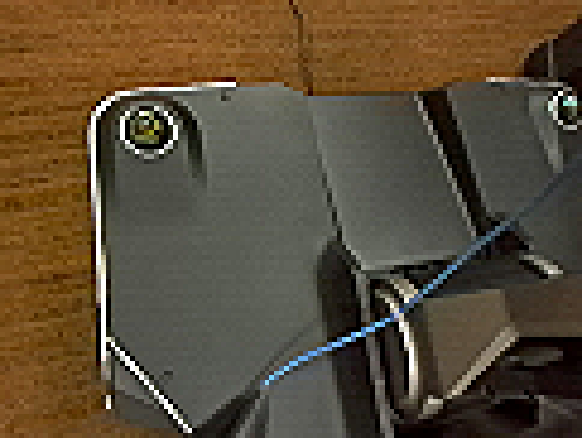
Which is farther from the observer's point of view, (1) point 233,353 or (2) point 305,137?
(2) point 305,137

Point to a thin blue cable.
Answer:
(478, 247)

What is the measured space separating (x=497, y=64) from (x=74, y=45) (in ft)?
2.668

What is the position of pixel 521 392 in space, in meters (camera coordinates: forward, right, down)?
(0.273, 0.152, 0.114)

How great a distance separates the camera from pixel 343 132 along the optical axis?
52.9 cm

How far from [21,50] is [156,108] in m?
0.454

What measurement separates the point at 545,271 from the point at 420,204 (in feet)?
0.548

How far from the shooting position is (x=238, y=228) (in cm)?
43.3

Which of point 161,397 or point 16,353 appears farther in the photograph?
point 16,353

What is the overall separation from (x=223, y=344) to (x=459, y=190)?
336 mm

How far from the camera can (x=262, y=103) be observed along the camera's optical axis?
48.1 cm

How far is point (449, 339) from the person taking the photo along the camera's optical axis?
1.028 ft

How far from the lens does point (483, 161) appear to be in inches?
20.62

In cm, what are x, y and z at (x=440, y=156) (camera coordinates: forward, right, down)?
(54.9, 19.3, -8.1)

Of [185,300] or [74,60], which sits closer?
[185,300]

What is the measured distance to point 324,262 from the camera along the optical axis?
432 mm

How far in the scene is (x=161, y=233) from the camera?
1.380 feet

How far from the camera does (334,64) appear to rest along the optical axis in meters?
0.839
